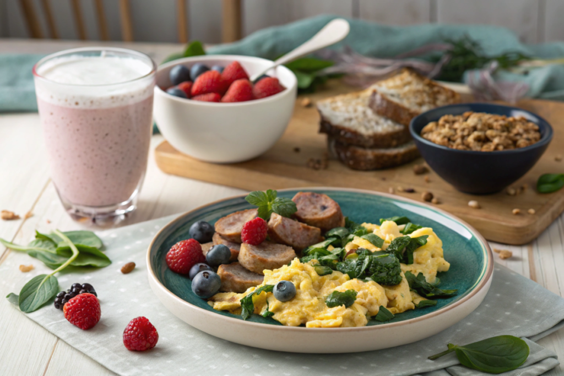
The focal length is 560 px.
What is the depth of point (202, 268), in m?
2.045
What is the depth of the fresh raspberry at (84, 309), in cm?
192.0
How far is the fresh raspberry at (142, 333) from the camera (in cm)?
180.3
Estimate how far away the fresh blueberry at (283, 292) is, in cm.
177.1
